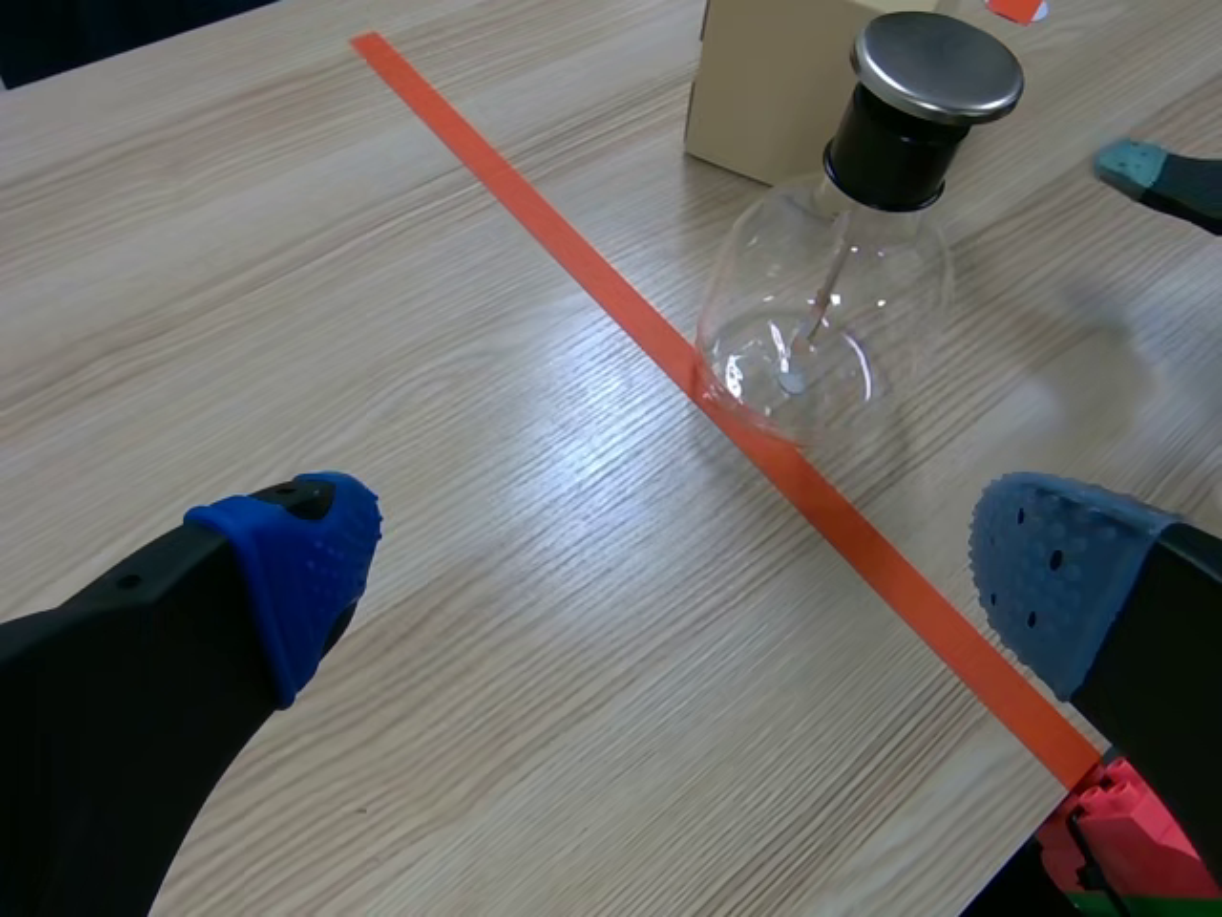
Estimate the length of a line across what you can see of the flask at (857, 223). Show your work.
Actual size ≈ 6.8 cm
Opposite edges: (767, 194), (948, 254)
Apparent size = sqrt((948 - 767)^2 + (254 - 194)^2) = 191 px
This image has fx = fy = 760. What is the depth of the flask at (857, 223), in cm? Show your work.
Depth = focal length * actual size / apparent size = 760 * 6.8 / 191 = 27.1 cm
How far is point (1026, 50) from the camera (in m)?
0.462
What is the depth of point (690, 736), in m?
0.265
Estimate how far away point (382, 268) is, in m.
0.358
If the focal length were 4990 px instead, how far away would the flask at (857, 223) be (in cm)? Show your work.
Depth = focal length * actual size / apparent size = 4990 * 6.8 / 191 = 177.7 cm
